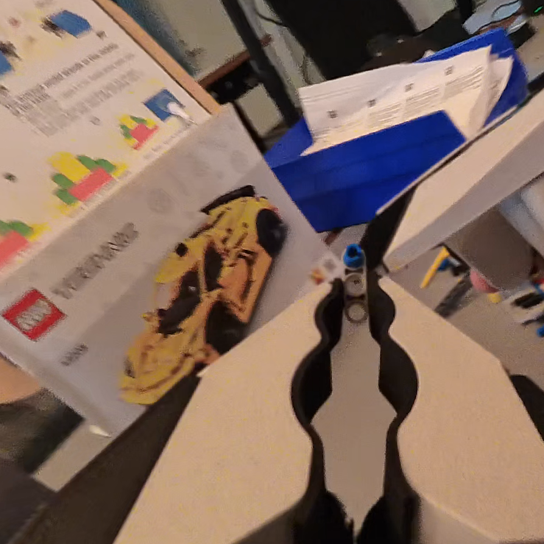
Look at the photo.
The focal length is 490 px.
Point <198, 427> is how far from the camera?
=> 85 mm
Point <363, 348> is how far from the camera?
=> 396 mm
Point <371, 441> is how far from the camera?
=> 311 mm
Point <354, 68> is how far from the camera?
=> 1406 mm
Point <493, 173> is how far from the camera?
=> 132 mm
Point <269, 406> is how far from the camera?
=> 88 mm
